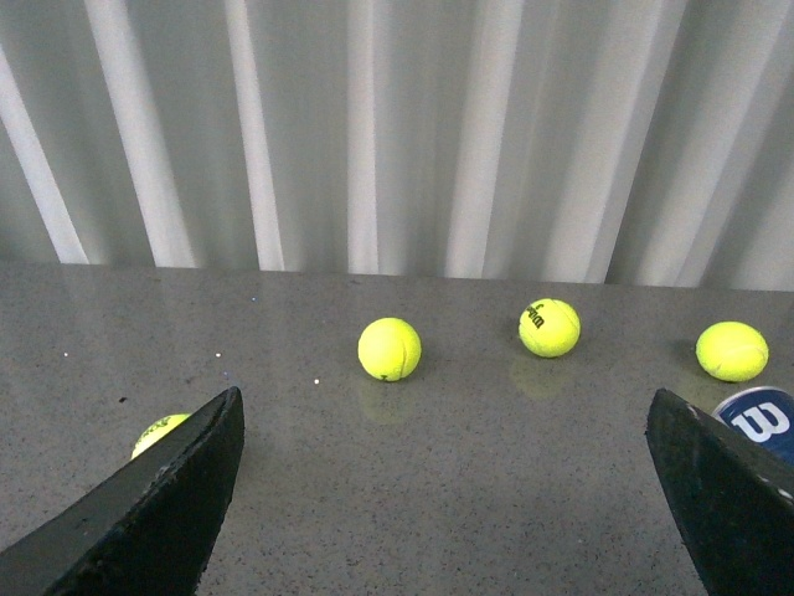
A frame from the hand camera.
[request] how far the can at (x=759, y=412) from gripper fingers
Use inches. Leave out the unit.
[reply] 12.9
